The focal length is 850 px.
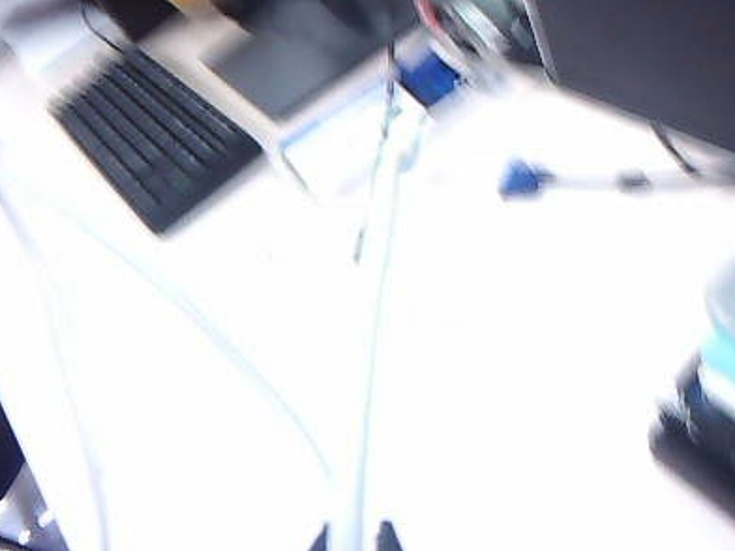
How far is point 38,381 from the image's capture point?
831 mm

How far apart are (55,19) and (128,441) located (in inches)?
36.57

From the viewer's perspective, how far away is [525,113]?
79.2 centimetres

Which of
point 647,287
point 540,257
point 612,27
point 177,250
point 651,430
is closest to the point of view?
point 612,27

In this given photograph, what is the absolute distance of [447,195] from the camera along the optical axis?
2.505 ft

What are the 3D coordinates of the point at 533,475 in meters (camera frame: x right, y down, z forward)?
(0.108, 0.129, 0.557)

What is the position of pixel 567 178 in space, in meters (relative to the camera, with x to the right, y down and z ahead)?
(0.171, -0.082, 0.715)

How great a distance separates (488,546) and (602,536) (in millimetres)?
72

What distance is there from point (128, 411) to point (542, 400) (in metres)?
0.36

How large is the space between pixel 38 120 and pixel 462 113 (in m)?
0.65

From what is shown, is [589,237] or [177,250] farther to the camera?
[177,250]

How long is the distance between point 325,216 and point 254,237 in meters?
0.08

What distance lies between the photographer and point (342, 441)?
2.101ft

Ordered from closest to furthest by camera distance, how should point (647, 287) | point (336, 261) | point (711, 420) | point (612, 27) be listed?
1. point (612, 27)
2. point (711, 420)
3. point (647, 287)
4. point (336, 261)

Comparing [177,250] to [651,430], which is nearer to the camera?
[651,430]

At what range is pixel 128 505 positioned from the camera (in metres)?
0.69

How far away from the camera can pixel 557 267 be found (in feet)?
2.16

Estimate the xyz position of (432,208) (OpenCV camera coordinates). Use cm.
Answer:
(5.8, -6.0, 76.1)

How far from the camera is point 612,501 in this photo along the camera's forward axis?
52.5 cm

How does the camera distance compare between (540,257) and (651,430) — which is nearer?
(651,430)

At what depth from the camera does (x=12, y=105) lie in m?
1.26

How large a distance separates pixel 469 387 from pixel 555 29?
273mm

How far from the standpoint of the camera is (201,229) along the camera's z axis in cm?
88.2
